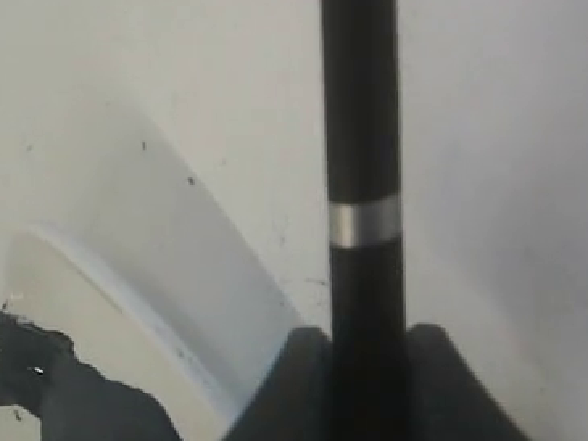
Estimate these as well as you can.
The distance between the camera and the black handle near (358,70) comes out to 3.4 inches.
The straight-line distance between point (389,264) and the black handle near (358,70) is 0.9 inches.
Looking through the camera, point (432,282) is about 5.5 inches away.
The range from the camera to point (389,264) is 3.6 inches.
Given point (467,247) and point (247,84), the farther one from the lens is point (247,84).
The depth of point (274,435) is 3.5 inches.
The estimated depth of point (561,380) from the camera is 4.8 inches.
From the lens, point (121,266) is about 9.1 inches away.
